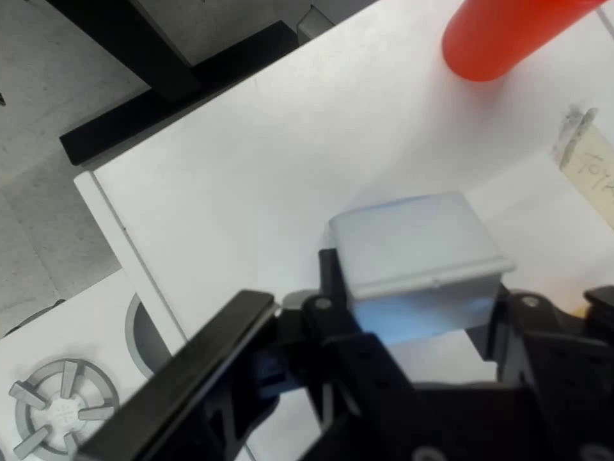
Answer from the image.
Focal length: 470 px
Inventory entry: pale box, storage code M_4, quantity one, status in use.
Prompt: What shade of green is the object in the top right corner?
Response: It's red, not green.

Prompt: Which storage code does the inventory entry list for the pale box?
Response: The storage code listed is M_4.

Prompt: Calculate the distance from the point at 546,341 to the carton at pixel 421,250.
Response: 4.2 centimeters

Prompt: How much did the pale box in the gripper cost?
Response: Can't tell from the photo.

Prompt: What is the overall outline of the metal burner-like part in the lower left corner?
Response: Its overall outline is round.

